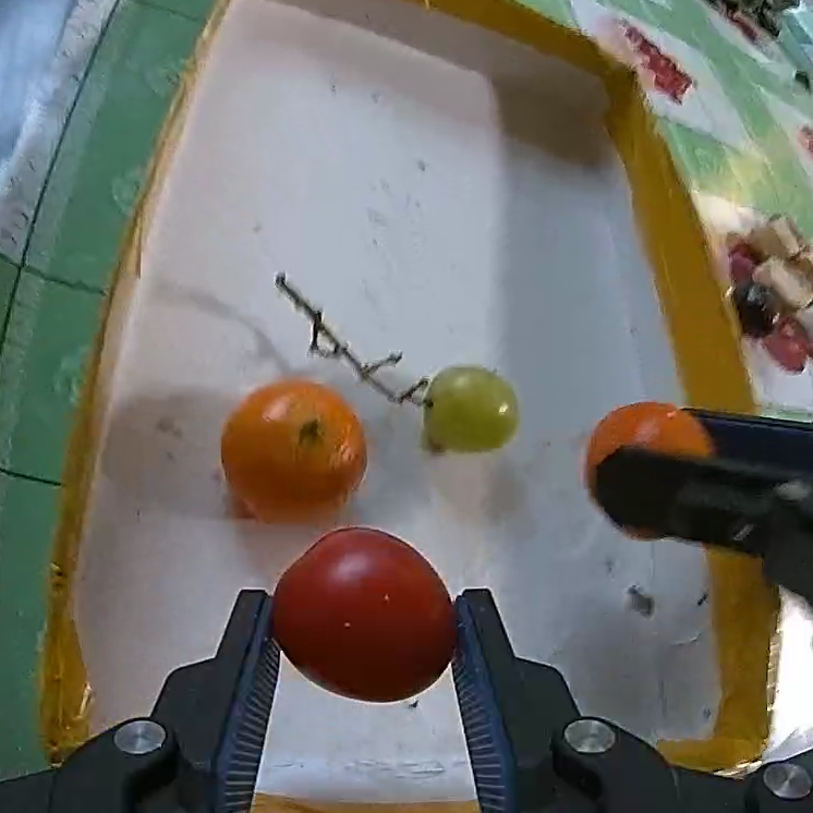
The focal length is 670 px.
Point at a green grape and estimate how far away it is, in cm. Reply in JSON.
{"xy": [469, 408], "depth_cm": 18.6}
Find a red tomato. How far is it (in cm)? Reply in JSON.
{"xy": [365, 615], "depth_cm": 10.5}
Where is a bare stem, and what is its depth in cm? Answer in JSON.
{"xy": [336, 343], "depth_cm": 19.9}
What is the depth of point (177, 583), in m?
0.159
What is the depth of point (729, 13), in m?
0.524
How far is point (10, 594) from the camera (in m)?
0.139
